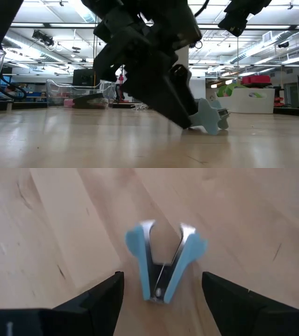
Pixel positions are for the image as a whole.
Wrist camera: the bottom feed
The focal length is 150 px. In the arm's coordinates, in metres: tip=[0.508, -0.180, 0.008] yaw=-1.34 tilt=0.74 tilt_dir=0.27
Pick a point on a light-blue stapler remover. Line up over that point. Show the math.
Light-blue stapler remover: pixel (145, 274)
Going straight down, the gripper lands at: (164, 279)
Gap right in the picture ~ -0.013 m
Gap up in the picture ~ 0.002 m
Picture right, in the arm's axes = (cos(yaw), sin(yaw)) = (cos(-1.34), sin(-1.34)) = (0.229, -0.973)
Picture up, in the arm's axes = (-sin(yaw), cos(yaw)) = (0.973, 0.229)
Move = gap right * picture right + gap up * picture up = -0.013 * (0.229, -0.973) + 0.002 * (0.973, 0.229) = (-0.001, 0.013) m
Goal = tip + move = (0.508, -0.180) + (-0.001, 0.013) = (0.507, -0.167) m
Length of the move = sqrt((-0.001)**2 + 0.013**2) = 0.013 m
Lined up before moving (within 0.02 m)? 0.013 < 0.02, so yes
